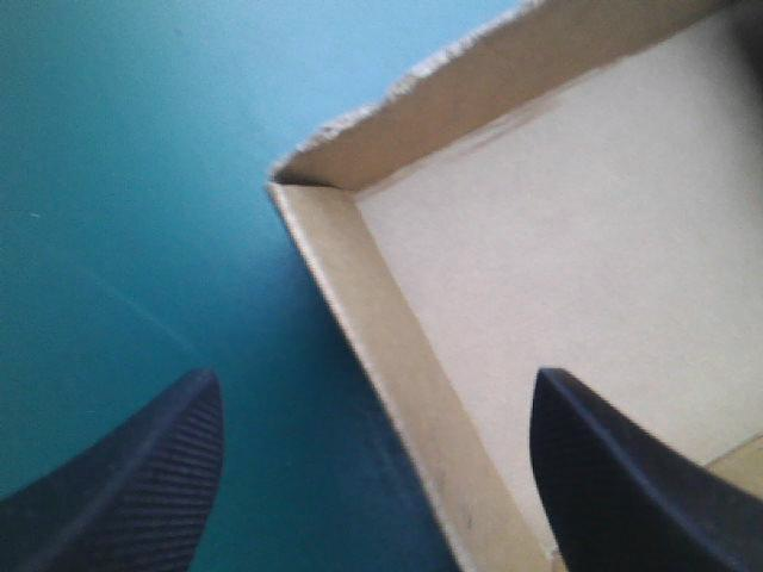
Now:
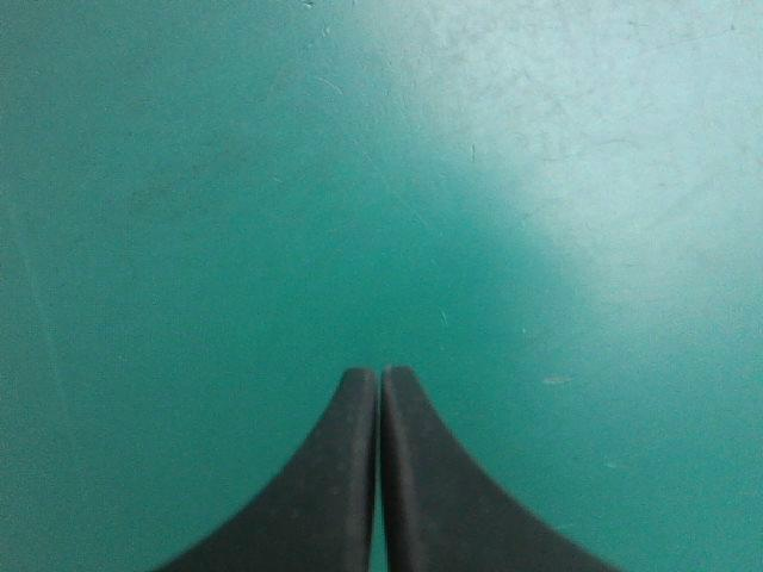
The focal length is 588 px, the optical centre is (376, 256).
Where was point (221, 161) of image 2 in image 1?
out of view
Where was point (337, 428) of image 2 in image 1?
on the gripper
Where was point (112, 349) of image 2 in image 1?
out of view
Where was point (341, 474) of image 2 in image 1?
on the gripper
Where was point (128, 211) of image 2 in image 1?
out of view
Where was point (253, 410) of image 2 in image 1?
out of view
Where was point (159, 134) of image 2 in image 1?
out of view
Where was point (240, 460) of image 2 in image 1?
out of view
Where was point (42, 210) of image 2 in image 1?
out of view
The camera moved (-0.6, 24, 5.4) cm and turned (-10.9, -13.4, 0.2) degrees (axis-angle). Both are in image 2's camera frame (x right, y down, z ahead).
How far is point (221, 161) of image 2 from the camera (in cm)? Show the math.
Match in image 1: out of view, so can't triangulate
Depth ≈ 25.3 cm
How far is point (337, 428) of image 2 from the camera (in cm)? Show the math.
Match in image 1: it moves with the camera, so can't triangulate
Depth ≈ 9.1 cm
